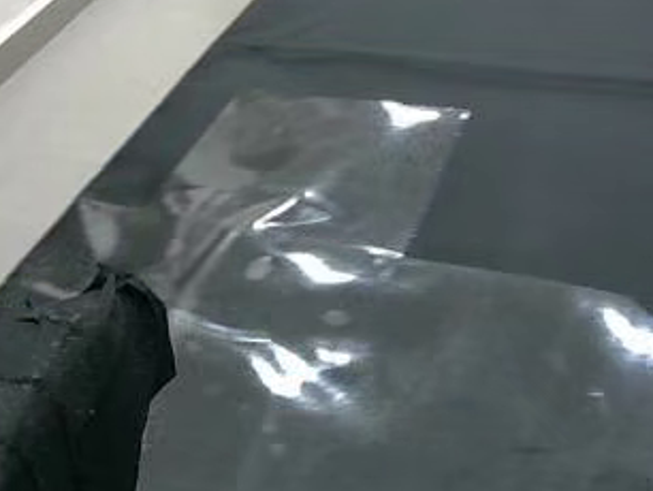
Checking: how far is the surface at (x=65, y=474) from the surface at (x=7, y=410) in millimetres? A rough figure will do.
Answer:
10 mm
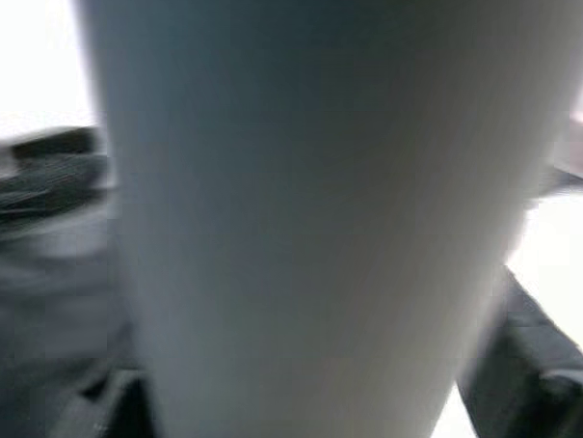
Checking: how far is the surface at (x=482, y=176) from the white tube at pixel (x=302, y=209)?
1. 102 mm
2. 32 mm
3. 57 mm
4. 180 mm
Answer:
2
